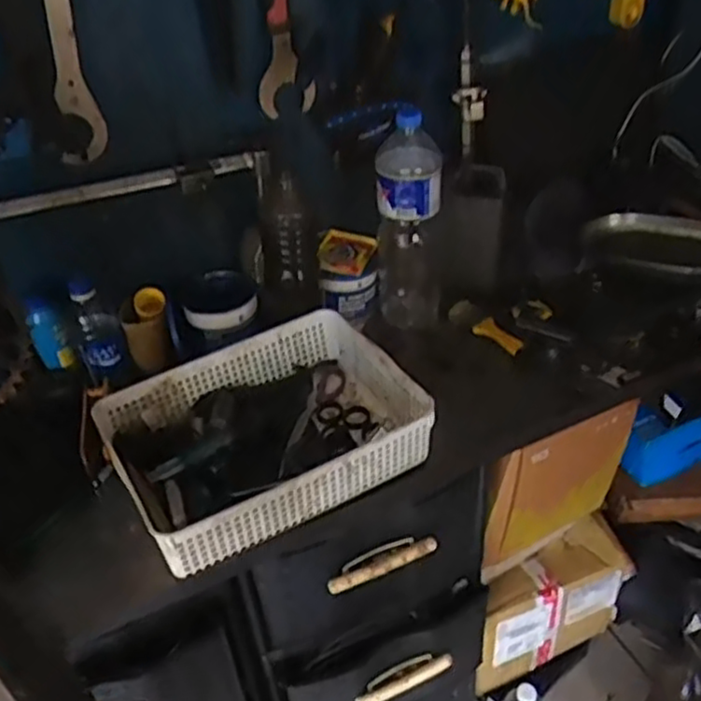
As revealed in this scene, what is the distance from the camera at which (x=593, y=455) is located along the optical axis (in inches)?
43.93

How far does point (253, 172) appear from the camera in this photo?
96.6 centimetres

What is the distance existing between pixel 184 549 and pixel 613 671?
1.136 meters

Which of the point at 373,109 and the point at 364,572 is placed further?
the point at 373,109

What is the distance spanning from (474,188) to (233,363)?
47.6 cm

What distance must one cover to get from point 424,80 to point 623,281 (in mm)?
387

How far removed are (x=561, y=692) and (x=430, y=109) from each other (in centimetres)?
108.8

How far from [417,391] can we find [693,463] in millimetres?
701

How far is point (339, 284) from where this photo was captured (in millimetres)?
1021

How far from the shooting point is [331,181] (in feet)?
3.466

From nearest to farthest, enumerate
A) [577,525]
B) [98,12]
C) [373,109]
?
[98,12] < [373,109] < [577,525]

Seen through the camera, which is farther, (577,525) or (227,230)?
(577,525)

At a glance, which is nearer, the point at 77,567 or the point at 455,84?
the point at 77,567

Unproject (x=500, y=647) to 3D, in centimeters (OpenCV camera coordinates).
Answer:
(25.4, 50.1, 123.0)

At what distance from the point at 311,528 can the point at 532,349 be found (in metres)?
0.393

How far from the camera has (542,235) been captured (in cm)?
112.1

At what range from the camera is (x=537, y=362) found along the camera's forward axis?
98.1 centimetres

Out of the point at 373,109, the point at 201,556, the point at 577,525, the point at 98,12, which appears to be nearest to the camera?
the point at 201,556

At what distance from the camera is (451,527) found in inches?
37.15

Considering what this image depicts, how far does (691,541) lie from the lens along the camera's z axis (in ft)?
4.319

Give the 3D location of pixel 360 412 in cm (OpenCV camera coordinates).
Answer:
(1.3, 7.7, 91.0)

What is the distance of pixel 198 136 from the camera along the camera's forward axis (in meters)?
0.912

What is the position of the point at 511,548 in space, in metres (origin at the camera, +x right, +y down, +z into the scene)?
(0.244, 0.301, 1.107)
